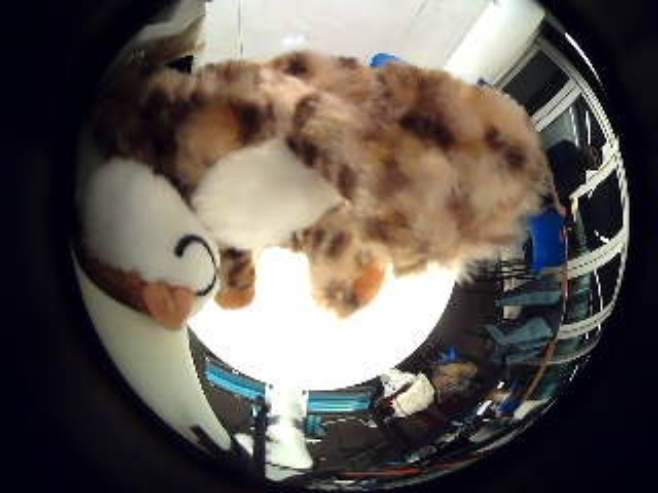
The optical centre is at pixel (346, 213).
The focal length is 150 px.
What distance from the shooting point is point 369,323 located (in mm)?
360

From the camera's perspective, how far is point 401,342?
35.2 centimetres

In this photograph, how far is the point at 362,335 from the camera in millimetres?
343

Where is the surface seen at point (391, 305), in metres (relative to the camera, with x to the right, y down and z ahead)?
(0.129, 0.280, 0.390)

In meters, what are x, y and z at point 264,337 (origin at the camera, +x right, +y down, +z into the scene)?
(-0.217, 0.335, 0.285)

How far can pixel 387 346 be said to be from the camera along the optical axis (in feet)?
1.12

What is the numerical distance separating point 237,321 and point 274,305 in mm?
122

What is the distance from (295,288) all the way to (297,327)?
0.11 metres

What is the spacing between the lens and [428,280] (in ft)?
1.44

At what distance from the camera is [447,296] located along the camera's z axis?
430 mm

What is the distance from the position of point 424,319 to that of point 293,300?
41.1cm

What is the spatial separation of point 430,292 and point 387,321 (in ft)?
0.58

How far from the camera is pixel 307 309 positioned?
342 mm

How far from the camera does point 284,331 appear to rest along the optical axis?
30.6 centimetres

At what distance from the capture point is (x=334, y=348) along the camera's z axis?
0.32 metres

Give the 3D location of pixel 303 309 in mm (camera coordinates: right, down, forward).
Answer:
(-114, 257, 340)
